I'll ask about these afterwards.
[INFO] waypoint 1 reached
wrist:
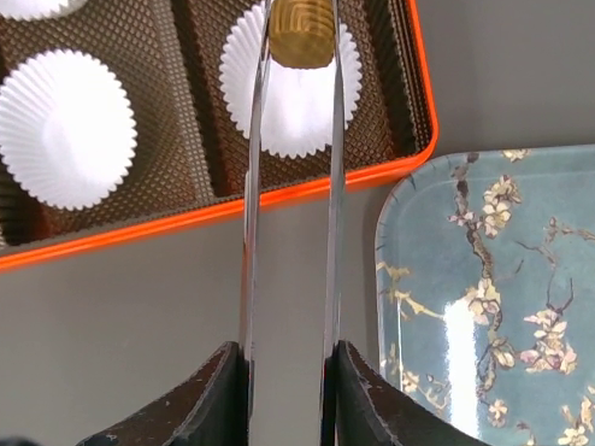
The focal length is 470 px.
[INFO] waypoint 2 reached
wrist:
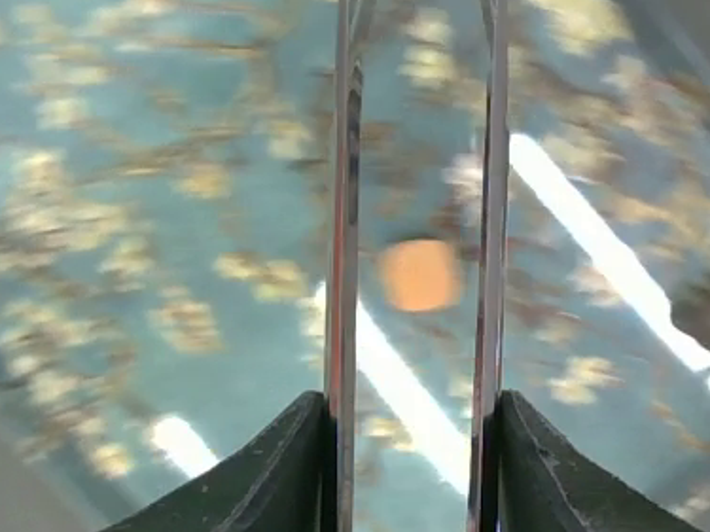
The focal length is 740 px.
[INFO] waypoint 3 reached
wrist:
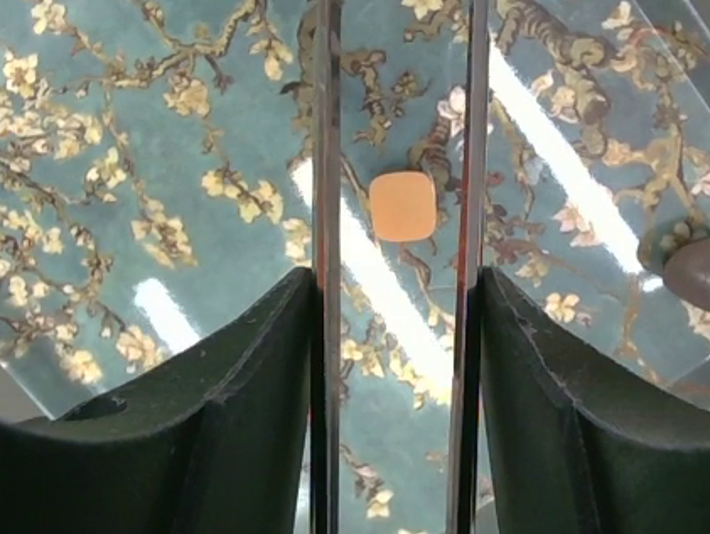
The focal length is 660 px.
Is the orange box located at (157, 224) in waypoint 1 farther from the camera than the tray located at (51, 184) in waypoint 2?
no
